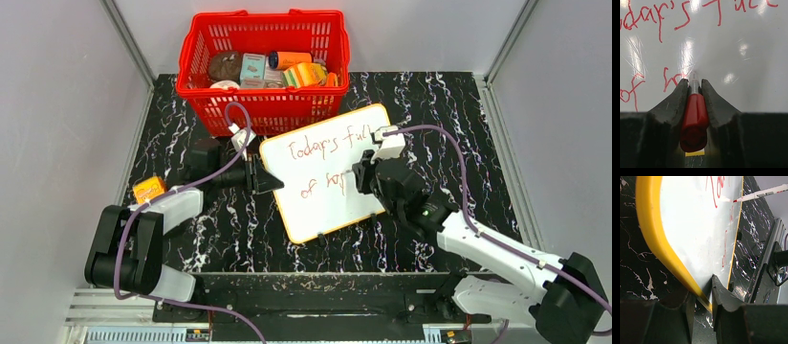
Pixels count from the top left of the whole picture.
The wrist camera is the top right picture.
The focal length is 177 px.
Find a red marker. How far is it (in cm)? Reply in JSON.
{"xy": [694, 121], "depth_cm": 7.8}
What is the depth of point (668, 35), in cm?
23.6
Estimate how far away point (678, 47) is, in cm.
23.8
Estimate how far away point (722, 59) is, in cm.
23.6
